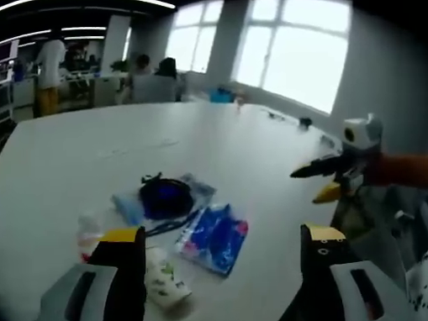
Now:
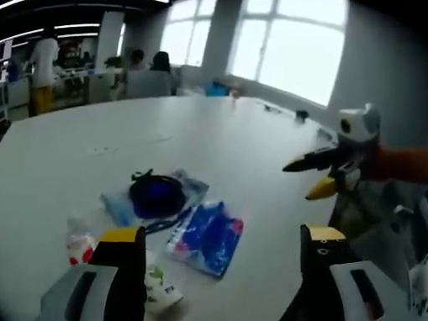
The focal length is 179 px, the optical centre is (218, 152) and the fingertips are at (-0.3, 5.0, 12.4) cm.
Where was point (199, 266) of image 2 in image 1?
[207, 265]
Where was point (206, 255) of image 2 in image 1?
[213, 253]
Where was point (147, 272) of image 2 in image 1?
[156, 269]
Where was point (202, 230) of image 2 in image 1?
[209, 231]
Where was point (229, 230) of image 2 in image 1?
[234, 231]
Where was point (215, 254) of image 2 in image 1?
[221, 253]
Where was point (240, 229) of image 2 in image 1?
[245, 231]
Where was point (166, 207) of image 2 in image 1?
[175, 209]
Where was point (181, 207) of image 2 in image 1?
[189, 209]
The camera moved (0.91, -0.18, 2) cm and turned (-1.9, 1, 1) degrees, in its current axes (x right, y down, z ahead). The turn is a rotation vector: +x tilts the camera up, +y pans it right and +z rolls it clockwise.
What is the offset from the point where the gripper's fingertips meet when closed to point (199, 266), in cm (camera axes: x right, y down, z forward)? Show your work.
Same point in image 1: (207, 265)
Lens distortion: too large to triangulate
Depth by eye ≈ 23.3 cm
Right of the camera ≈ -2.9 cm
Down from the camera ≈ 17.5 cm
Offset = (right, down, depth) - fingertips = (-2.9, 17.5, 23.3) - (-0.3, 5.0, 12.4) = (-2.6, 12.5, 10.9) cm
If I closed now, would that point be between the fingertips? no
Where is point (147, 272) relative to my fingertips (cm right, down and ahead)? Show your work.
Same point in image 1: (156, 269)
Lens distortion: too large to triangulate
Depth by eye ≈ 16.3 cm
Right of the camera ≈ -8.3 cm
Down from the camera ≈ 14.1 cm
Offset = (right, down, depth) - fingertips = (-8.3, 14.1, 16.3) - (-0.3, 5.0, 12.4) = (-8.0, 9.1, 3.9) cm
If I closed now, would that point be between the fingertips? no
